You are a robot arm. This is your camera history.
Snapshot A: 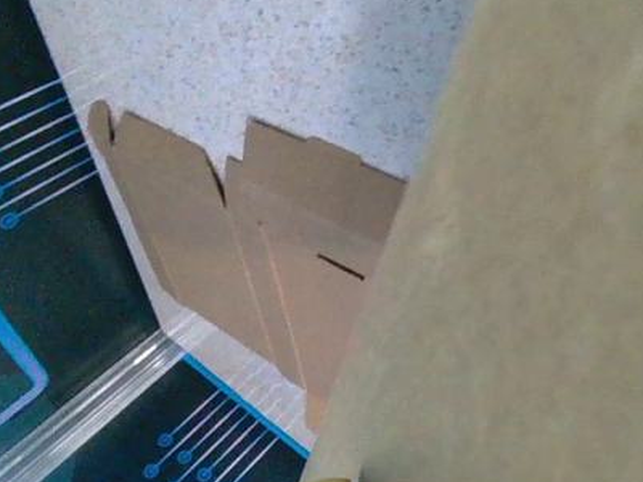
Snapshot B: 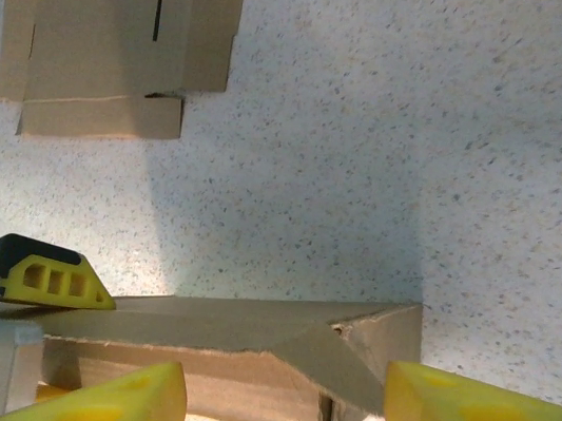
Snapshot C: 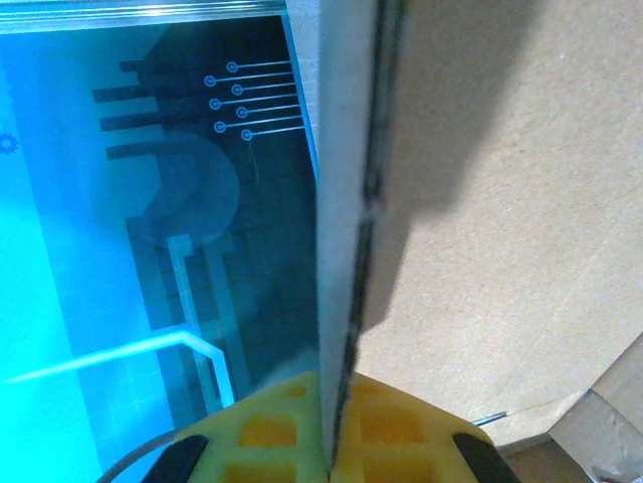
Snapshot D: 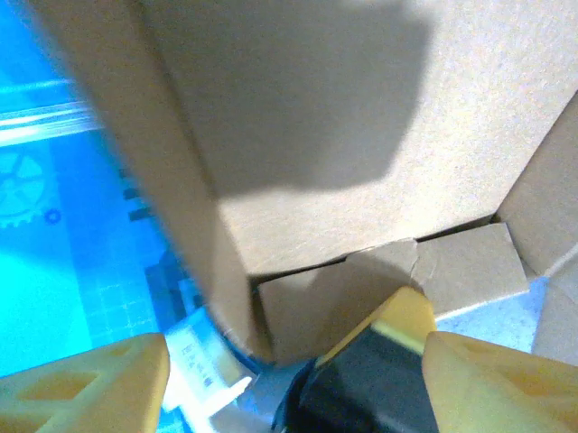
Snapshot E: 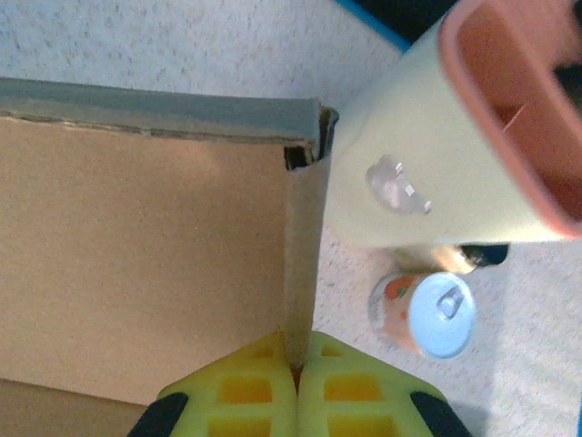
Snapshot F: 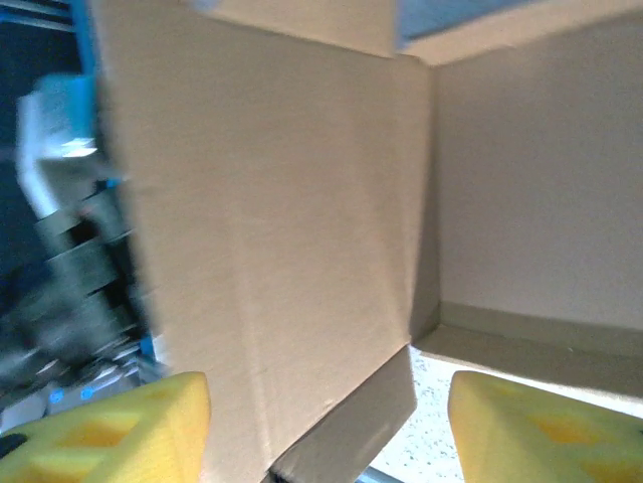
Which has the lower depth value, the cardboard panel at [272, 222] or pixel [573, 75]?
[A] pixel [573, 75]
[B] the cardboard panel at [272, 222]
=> B
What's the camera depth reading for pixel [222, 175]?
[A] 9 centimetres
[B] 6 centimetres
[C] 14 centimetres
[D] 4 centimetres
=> C
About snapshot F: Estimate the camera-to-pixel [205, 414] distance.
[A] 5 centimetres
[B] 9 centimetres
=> B
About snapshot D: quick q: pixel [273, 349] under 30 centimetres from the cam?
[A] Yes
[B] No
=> A
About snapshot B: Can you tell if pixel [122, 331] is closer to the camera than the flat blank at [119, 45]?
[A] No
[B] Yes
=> B
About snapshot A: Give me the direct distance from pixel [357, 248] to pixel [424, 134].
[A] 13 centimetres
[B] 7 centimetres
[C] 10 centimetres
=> C
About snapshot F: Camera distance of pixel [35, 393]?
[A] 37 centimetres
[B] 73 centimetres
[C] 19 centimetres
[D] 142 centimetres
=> C
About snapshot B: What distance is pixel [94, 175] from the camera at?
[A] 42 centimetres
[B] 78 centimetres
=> A
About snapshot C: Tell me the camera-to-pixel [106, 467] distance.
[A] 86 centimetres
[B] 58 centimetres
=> B
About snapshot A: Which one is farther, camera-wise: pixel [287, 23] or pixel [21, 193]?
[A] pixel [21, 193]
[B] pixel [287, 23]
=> A
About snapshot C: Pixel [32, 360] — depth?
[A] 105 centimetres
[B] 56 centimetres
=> B
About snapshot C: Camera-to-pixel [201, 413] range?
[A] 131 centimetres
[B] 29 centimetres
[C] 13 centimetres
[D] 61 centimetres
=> D
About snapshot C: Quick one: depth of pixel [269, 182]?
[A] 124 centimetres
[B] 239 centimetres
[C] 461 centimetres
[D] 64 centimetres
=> D
